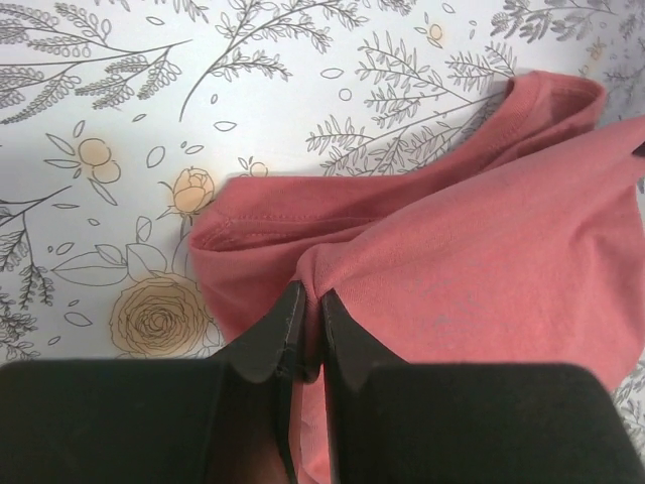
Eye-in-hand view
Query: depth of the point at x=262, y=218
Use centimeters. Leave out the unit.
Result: 16.9
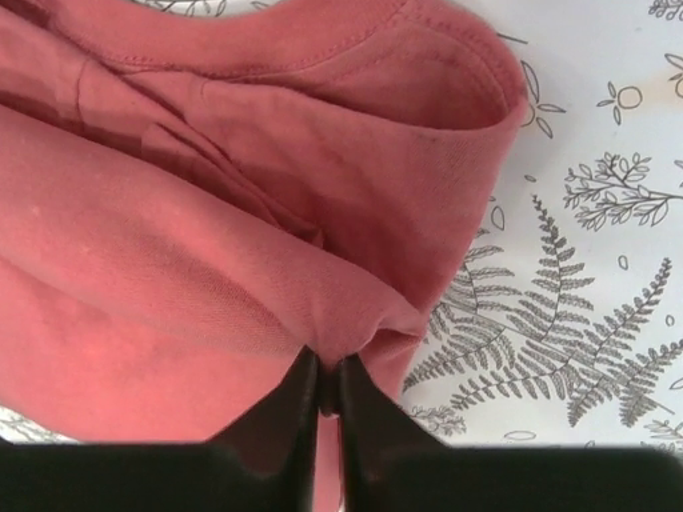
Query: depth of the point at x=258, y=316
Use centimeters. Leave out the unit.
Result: 15.0
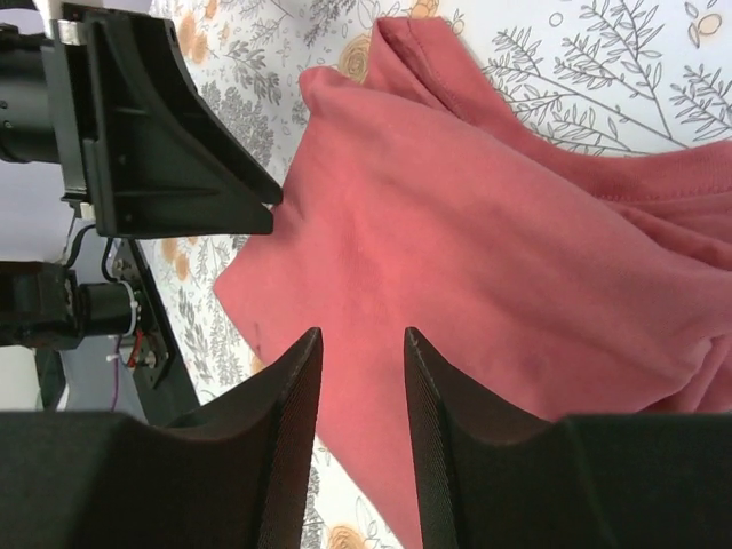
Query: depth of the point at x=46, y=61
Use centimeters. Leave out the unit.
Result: 19.0
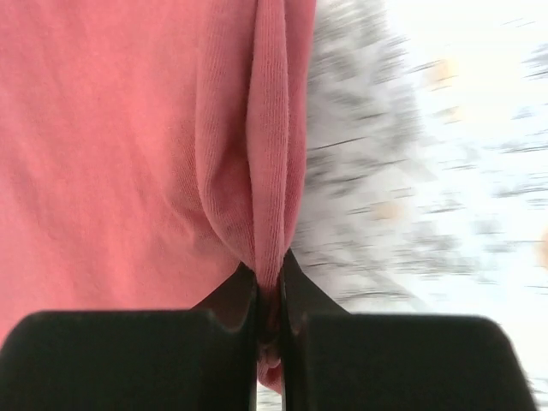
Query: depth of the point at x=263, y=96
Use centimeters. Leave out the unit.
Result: 10.8
